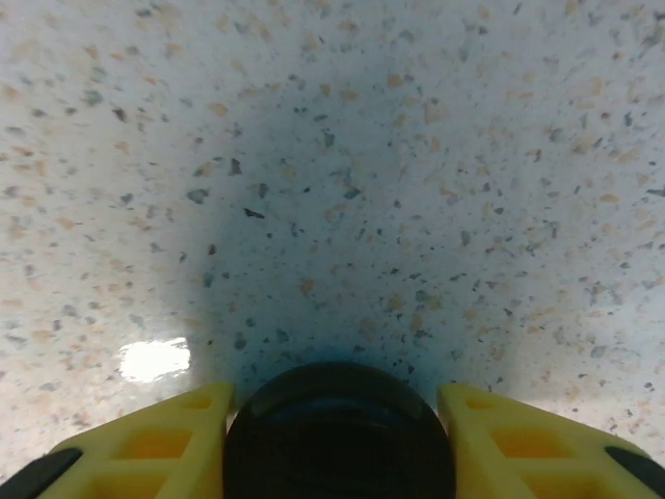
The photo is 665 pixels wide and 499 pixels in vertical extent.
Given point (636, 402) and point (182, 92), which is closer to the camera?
point (182, 92)

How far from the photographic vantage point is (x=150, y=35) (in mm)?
75

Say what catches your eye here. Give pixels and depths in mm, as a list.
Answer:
- black round charging case [338,431]: 74 mm
- table [333,156]: 82 mm

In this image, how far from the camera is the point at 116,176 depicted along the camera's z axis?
0.270 ft

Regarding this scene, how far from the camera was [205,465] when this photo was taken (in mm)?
66

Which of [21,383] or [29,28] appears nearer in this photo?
[29,28]

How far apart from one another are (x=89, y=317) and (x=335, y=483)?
6.4 centimetres

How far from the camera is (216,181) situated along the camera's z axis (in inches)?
3.26

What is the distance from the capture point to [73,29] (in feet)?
0.24

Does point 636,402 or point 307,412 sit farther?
point 636,402

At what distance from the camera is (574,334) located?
94mm

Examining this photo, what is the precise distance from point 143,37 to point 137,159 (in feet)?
0.07

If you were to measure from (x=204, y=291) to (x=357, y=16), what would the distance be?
0.06m

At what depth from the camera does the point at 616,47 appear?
0.08 m

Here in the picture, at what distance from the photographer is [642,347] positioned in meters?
0.10

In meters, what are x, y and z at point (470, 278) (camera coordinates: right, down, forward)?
(0.030, 0.005, 0.090)

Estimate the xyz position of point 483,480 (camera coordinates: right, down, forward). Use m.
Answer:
(0.024, 0.036, 0.064)

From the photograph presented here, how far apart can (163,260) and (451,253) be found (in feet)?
0.20
